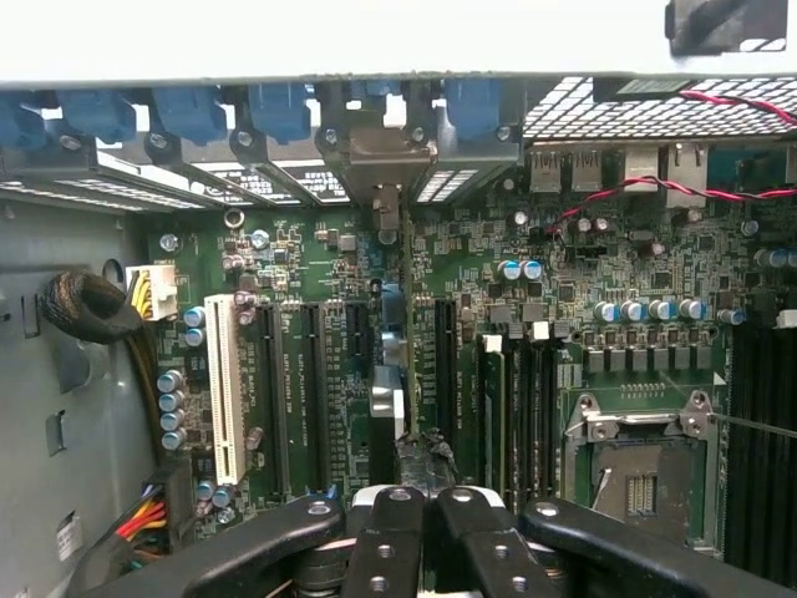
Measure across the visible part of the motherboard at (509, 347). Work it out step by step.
Actual span ≈ 27.3 cm
Edge pixels: (157, 335), (729, 355)
Apparent span = √((729 − 157)² + (355 − 335)²) = 572 px
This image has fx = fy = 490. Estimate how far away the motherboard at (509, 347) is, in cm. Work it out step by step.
Depth = focal length × actual span ÷ apparent span = 490 × 27.3 ÷ 572 = 23.4 cm
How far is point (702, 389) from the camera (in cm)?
23.6
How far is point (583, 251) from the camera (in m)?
0.22
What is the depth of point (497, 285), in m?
0.23
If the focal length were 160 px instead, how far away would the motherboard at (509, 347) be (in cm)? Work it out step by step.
Depth = focal length × actual span ÷ apparent span = 160 × 27.3 ÷ 572 = 7.6 cm
